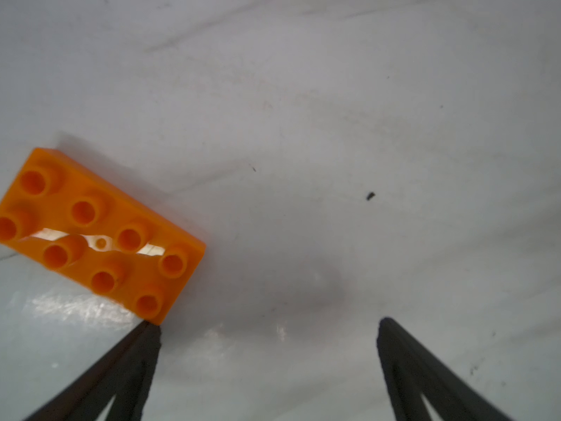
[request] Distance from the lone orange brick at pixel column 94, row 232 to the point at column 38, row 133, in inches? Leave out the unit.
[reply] 1.5
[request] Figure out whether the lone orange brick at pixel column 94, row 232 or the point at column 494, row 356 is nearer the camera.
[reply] lone orange brick at pixel column 94, row 232
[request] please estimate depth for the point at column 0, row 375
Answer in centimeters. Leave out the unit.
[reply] 8.6
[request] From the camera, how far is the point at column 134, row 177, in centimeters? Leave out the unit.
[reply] 8.6
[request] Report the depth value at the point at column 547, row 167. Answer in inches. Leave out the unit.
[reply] 5.2
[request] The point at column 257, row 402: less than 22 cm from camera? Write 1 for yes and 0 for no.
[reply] 1
